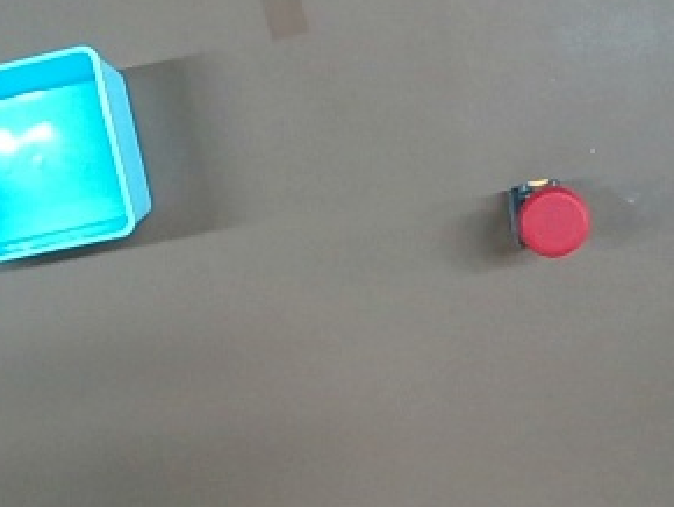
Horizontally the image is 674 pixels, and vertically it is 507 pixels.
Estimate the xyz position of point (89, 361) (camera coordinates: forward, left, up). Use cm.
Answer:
(59.0, 16.1, -7.0)

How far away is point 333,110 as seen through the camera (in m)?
0.564

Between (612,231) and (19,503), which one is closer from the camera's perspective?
(612,231)

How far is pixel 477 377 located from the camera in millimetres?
580

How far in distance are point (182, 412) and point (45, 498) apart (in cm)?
11.0

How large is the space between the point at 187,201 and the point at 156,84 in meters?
0.076

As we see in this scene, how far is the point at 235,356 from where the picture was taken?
585 millimetres

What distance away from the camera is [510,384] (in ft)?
1.902

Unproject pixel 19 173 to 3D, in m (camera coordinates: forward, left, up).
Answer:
(0.575, 0.203, 0.051)

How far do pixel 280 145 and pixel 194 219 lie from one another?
0.073 meters

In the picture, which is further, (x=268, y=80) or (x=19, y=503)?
(x=19, y=503)

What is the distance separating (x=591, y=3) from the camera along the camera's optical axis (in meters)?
0.549

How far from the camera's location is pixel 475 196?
22.31 inches

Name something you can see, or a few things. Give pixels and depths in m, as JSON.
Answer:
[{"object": "cyan box", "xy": [131, 154], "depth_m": 0.542}, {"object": "red button", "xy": [547, 224], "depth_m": 0.490}]

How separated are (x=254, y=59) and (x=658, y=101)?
0.254m

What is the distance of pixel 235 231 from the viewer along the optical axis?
22.67 inches

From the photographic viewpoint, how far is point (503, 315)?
57.5cm
